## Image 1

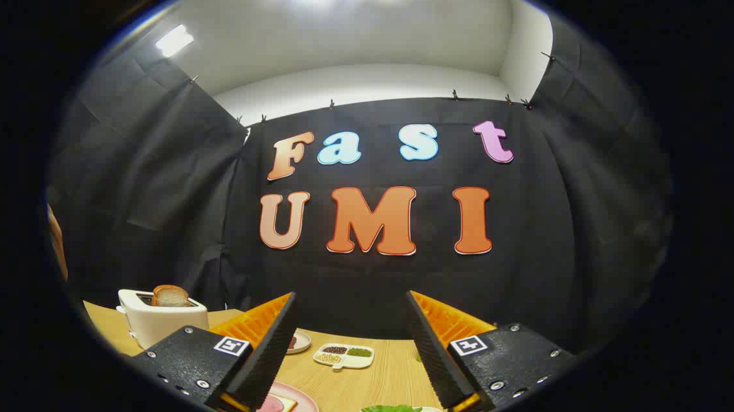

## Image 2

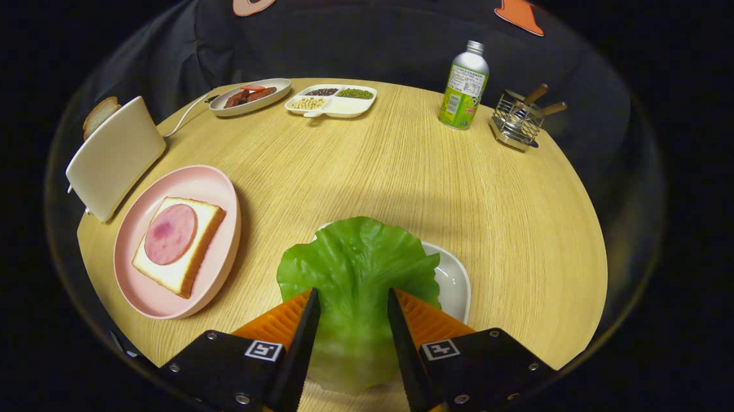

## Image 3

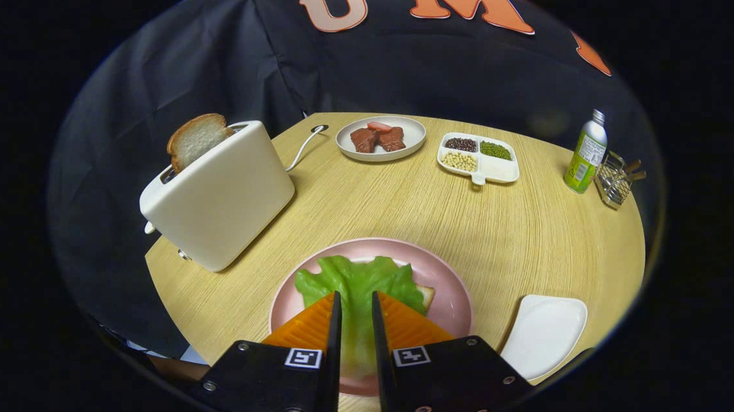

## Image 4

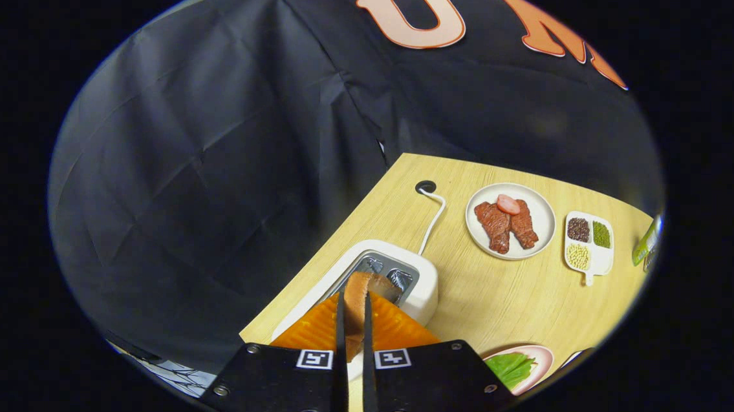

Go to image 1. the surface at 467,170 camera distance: 84.5 centimeters
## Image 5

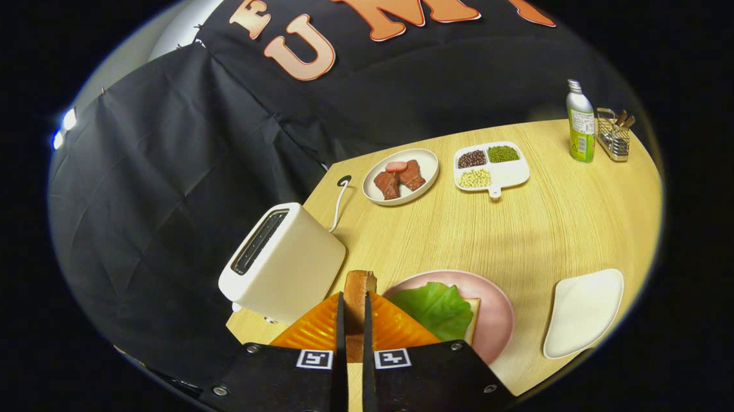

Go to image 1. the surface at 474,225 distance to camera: 75.9 centimeters
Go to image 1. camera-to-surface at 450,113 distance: 98.4 centimeters
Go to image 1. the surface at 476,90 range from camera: 135.2 centimeters
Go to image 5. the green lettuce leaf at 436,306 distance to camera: 22.9 centimeters
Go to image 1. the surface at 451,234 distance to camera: 76.7 centimeters
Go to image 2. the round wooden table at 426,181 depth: 24.9 centimeters
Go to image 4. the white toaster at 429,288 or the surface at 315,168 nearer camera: the white toaster at 429,288
